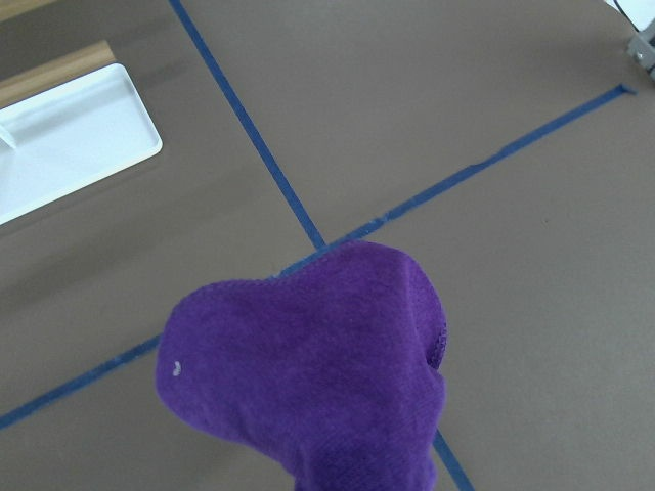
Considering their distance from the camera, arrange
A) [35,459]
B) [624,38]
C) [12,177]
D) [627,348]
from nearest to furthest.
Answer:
[35,459], [627,348], [12,177], [624,38]

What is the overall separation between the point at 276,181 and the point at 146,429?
0.229 m

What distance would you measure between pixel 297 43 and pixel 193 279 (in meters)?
0.264

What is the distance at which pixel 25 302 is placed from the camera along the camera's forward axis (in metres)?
0.390

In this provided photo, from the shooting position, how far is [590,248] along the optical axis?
0.417 meters

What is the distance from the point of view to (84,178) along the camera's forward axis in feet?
1.412

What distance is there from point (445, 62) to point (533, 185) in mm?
155

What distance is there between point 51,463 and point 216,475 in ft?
0.402

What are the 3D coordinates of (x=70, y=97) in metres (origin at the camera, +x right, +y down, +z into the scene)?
(-0.251, -0.142, 0.458)

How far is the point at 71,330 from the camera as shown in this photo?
38.2cm

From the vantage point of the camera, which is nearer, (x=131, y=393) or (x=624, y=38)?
(x=131, y=393)

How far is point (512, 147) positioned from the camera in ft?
1.475

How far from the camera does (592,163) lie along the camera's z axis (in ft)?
1.462

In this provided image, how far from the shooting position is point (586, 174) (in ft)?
1.448

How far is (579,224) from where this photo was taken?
424 mm

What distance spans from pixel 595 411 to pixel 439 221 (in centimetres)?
19.4

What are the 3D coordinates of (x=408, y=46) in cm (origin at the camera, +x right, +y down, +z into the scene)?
(8.2, -20.3, 48.7)

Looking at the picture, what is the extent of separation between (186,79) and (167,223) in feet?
0.506

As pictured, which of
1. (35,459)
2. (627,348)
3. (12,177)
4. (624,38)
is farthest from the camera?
(624,38)

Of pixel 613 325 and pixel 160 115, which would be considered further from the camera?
pixel 160 115

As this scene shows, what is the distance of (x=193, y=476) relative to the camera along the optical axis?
348mm

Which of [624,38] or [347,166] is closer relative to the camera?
[347,166]

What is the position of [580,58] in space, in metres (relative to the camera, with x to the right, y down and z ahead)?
(0.260, -0.191, 0.487)
